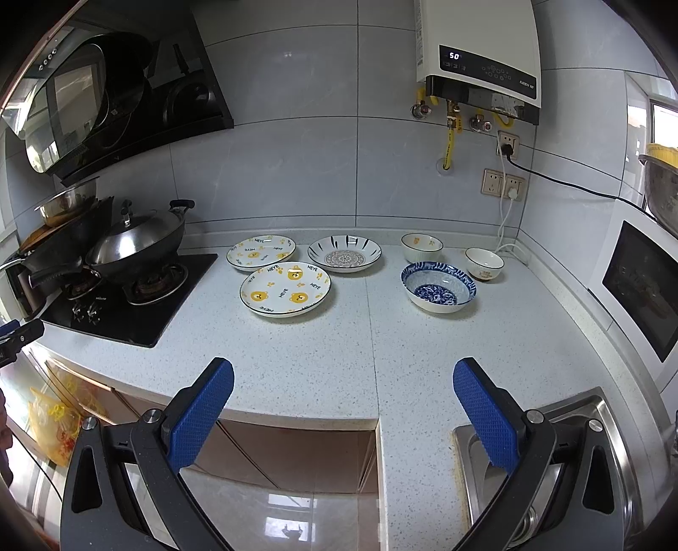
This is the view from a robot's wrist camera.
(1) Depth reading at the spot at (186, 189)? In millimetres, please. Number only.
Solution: 663
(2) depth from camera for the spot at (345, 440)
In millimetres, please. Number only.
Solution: 362
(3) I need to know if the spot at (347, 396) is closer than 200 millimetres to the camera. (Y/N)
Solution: N
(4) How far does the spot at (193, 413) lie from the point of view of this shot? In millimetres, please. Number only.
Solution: 70
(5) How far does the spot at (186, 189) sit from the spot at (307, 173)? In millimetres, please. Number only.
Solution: 385
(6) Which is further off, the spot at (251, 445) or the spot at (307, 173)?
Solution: spot at (307, 173)
